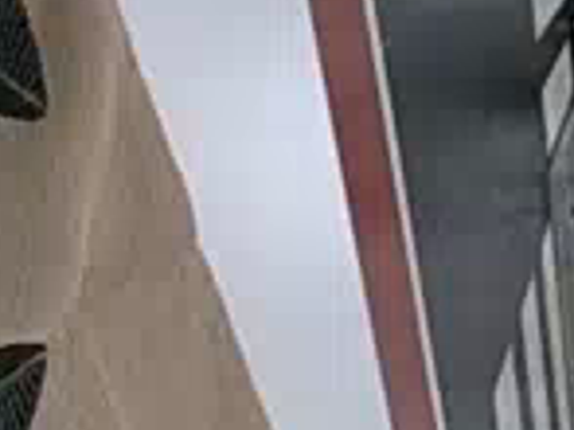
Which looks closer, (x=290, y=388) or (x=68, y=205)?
(x=68, y=205)

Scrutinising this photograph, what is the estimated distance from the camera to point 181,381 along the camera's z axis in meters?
0.402

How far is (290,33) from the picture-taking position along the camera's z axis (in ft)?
1.802

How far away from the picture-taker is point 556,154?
6950 millimetres

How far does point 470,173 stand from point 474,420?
1.276 meters

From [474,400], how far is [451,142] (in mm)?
1327

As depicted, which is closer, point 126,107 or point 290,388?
point 126,107

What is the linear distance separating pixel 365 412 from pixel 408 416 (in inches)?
108.61

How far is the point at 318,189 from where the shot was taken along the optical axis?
57.8cm

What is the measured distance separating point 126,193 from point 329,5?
248.4 cm

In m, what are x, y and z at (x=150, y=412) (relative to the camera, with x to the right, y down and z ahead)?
(-0.062, 0.090, 0.390)

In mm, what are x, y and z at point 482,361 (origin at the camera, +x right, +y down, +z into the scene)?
(1054, 790, 4481)

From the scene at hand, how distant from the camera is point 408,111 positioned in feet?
11.396

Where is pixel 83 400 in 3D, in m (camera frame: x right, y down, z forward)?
(-0.085, 0.079, 0.364)

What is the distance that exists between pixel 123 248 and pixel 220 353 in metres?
0.082

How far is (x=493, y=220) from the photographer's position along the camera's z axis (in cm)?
491.0

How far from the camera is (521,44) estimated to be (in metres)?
5.942

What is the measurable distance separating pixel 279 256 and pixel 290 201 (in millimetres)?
38

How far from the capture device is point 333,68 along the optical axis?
9.036 feet

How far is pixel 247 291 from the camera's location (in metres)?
0.493
